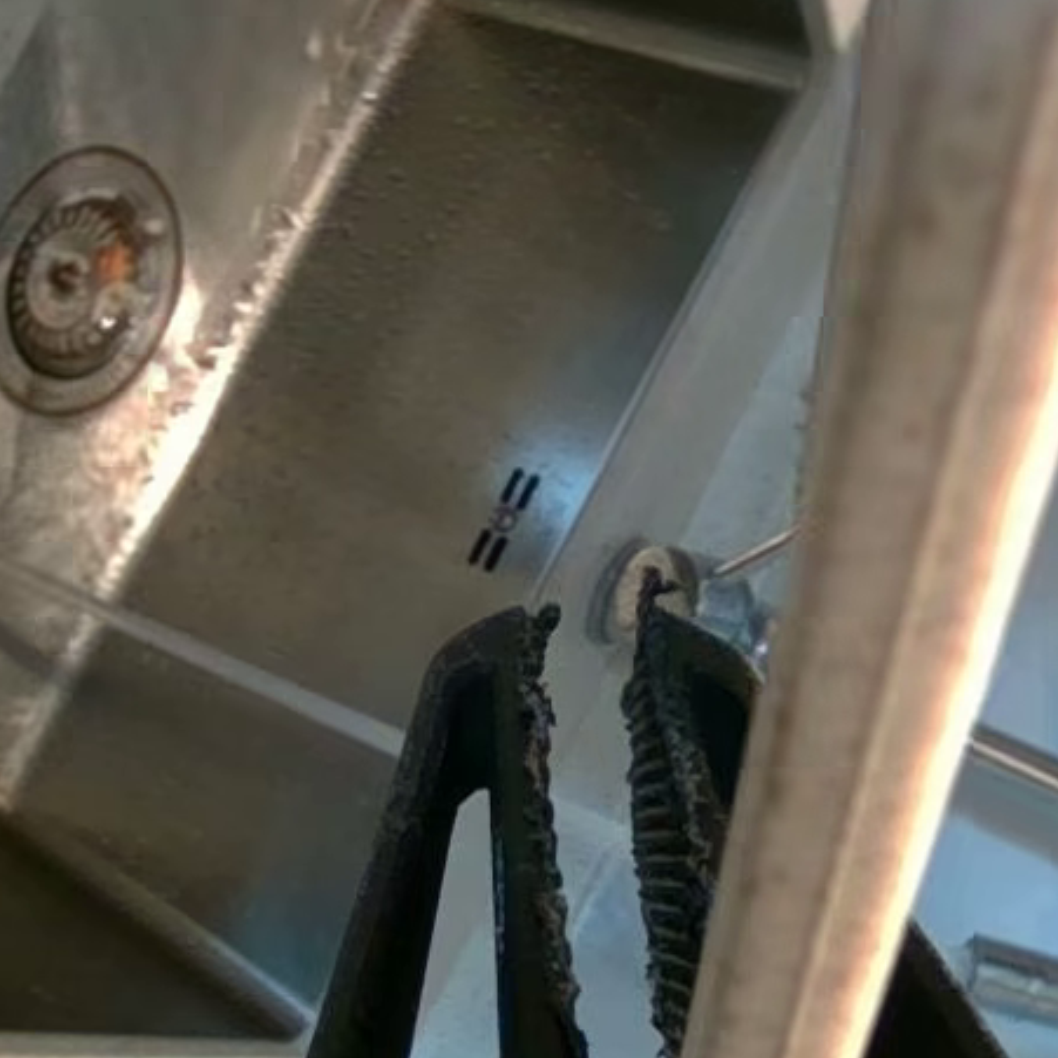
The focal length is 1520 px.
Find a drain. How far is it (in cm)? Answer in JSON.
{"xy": [78, 280], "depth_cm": 65.8}
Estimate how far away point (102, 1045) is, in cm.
50.6
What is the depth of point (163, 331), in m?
0.71
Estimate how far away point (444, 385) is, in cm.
73.1
